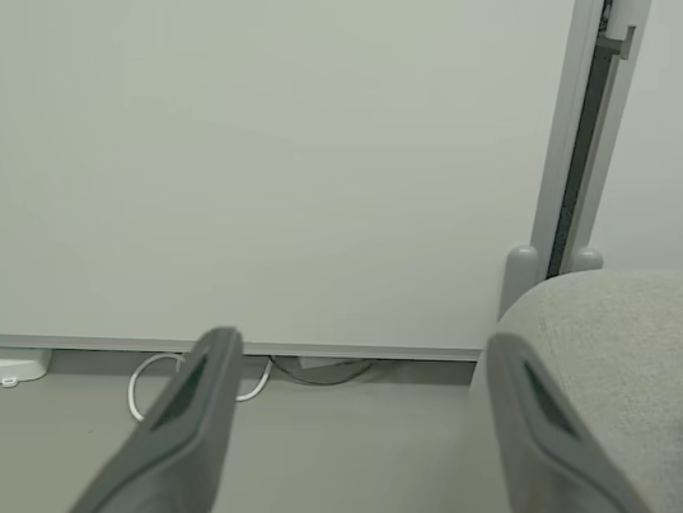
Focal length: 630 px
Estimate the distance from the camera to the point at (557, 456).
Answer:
About 79 millimeters.
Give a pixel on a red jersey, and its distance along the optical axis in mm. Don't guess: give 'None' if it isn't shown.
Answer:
None
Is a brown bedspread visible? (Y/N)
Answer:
N.
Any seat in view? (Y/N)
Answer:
Y.
